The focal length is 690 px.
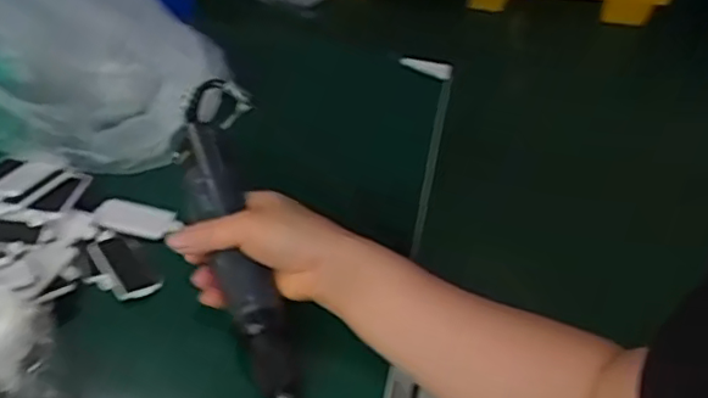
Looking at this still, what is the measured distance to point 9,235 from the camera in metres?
0.50

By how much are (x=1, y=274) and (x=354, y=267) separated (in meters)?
0.25

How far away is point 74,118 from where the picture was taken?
1.882 feet

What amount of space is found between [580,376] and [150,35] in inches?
16.88

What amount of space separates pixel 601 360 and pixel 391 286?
0.14 m

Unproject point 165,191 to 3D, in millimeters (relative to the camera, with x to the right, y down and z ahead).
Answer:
(-161, -6, 580)

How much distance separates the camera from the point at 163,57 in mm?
589

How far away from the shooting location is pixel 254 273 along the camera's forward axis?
1.549 ft

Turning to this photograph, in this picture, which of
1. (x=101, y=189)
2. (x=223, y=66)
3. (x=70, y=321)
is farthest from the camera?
(x=223, y=66)

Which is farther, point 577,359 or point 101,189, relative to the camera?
point 101,189

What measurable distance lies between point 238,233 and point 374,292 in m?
0.10

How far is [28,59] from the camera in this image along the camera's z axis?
1.800ft

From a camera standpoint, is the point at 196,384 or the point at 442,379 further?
the point at 196,384

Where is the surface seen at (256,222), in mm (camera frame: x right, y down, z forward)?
(-67, 16, 466)

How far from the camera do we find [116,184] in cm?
57.3

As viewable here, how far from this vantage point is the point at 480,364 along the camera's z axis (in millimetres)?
443

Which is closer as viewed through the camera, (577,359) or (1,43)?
(577,359)

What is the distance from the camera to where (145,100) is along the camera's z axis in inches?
24.06

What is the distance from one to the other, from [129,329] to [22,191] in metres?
0.14

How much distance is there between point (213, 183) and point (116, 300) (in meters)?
0.11

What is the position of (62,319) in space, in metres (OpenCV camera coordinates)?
(-0.219, 0.091, 0.504)

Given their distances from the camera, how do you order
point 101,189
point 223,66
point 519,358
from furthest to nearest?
point 223,66
point 101,189
point 519,358

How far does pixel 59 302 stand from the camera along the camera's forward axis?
1.628ft
